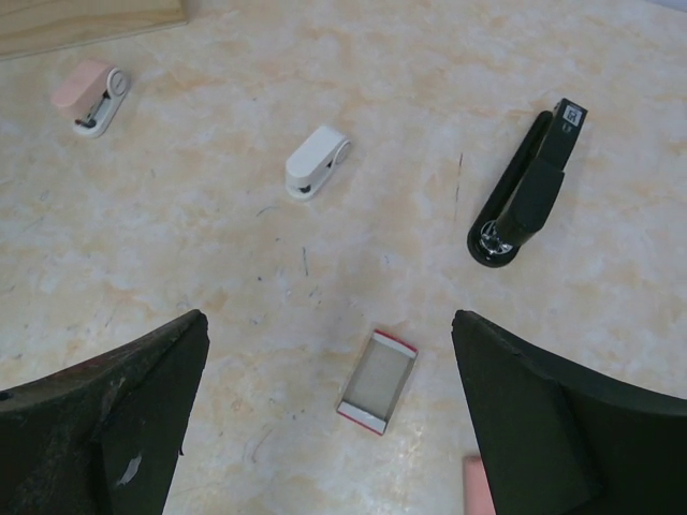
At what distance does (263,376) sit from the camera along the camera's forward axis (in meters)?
0.318

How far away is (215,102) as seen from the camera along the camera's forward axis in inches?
14.80

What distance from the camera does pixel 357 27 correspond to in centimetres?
40.1

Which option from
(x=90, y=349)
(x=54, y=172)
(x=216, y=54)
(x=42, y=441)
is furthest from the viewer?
(x=216, y=54)

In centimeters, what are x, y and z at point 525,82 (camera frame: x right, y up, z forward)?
(17.1, 16.8, 39.1)

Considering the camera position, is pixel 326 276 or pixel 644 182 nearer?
pixel 326 276

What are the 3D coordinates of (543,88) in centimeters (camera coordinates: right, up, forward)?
(18.8, 16.2, 39.0)

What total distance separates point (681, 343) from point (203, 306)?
0.381 m

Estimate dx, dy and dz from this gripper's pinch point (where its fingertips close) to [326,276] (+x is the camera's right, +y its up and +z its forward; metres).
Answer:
(-0.010, 0.008, 0.189)

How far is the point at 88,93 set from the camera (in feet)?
1.106

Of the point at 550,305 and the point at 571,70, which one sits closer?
the point at 550,305

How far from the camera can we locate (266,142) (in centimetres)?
36.7

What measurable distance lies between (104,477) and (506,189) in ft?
1.127

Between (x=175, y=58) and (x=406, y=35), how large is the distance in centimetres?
21.8

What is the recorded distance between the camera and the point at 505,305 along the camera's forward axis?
337 mm

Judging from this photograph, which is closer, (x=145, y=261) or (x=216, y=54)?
(x=145, y=261)

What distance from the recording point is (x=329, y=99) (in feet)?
1.246

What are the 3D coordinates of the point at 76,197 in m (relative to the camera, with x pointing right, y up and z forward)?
(-0.224, 0.053, 0.349)

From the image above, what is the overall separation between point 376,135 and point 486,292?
0.165m

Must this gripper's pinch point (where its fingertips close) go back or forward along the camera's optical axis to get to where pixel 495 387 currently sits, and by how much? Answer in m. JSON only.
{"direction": "back", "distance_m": 0.038}

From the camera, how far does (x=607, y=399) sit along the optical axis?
7.0 cm

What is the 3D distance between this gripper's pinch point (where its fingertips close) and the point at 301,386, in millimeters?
185

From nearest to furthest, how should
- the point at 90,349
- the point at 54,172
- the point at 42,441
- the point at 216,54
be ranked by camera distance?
1. the point at 42,441
2. the point at 90,349
3. the point at 54,172
4. the point at 216,54

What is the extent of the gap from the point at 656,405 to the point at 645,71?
459mm

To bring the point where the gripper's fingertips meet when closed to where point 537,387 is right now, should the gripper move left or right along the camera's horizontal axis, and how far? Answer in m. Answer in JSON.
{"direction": "right", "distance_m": 0.045}

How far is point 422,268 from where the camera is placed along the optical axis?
34.2cm

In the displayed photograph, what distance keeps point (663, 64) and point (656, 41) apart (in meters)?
0.028
